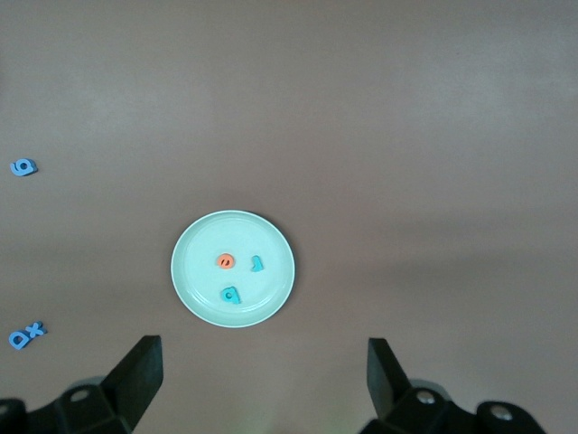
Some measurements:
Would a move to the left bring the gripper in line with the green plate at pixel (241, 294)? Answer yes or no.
yes
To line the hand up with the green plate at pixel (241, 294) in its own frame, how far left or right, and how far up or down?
Aligning the claw with the green plate at pixel (241, 294) in the tool frame takes 6.9 cm left and 11.7 cm down.
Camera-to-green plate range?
From the viewpoint of this photo, the green plate is 59.1 cm away.
